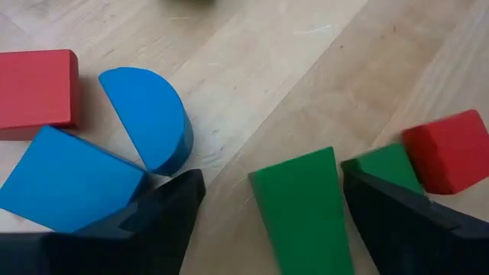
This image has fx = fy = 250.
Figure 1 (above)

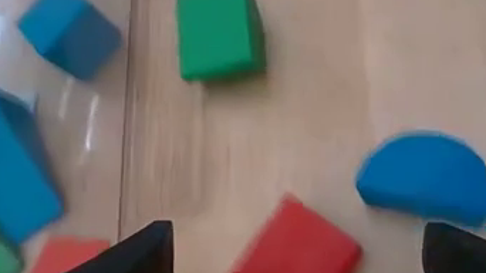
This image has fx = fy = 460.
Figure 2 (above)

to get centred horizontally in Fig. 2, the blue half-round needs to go left.
